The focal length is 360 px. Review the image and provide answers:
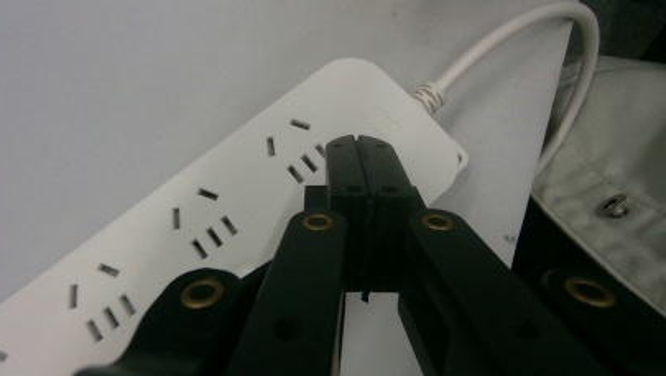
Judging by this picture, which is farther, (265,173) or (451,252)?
(265,173)

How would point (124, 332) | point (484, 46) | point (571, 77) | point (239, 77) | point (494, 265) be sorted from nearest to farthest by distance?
1. point (494, 265)
2. point (124, 332)
3. point (484, 46)
4. point (239, 77)
5. point (571, 77)

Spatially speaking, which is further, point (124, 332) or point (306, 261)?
point (124, 332)

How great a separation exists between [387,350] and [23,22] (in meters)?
0.250

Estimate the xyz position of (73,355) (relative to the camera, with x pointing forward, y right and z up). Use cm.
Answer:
(11.5, -8.4, -5.5)

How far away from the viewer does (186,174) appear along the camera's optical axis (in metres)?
0.130

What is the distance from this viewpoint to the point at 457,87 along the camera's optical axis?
17.2cm

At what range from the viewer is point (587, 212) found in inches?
8.05

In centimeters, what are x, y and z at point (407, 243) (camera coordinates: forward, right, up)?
(7.5, 1.6, -1.2)

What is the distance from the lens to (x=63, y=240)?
157mm

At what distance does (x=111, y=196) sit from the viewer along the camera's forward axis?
16.2 cm

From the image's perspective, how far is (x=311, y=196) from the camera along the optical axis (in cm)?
9.9

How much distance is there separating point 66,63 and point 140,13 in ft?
0.151

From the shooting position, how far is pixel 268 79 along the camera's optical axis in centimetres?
17.6

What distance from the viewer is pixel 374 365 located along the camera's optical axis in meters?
0.139

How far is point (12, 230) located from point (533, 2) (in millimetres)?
275

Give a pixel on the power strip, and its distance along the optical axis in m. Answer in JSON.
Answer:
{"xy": [231, 202], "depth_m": 0.127}

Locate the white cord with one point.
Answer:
(500, 33)
